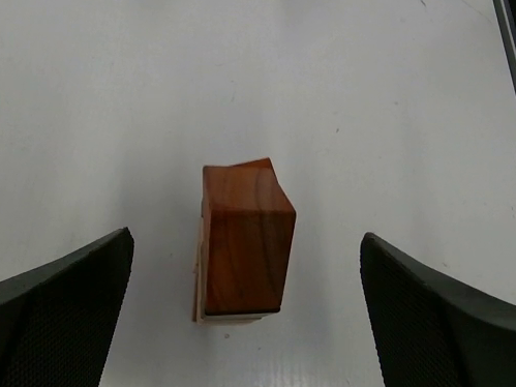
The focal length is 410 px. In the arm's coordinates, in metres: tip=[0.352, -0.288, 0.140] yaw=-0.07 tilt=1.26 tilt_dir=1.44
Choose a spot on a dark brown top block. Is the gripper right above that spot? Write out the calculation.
Dark brown top block: at (248, 214)
Where the gripper would land: (238, 249)
Offset right in the image ≈ 0.002 m
Offset up in the image ≈ 0.012 m
Image right, in the arm's axes = (cos(yaw), sin(yaw)) = (cos(-0.07), sin(-0.07)) = (0.998, -0.070)
Image up, in the arm's axes = (-sin(yaw), cos(yaw)) = (0.070, 0.998)
Move = offset right * image right + offset up * image up = 0.002 * (0.998, -0.070) + 0.012 * (0.070, 0.998) = (0.003, 0.012) m
Goal = tip + move = (0.352, -0.288) + (0.003, 0.012) = (0.355, -0.276) m
Length of the move = sqrt(0.003^2 + 0.012^2) = 0.012 m
Lined up (within 0.02 m)? 0.012 < 0.02, so yes
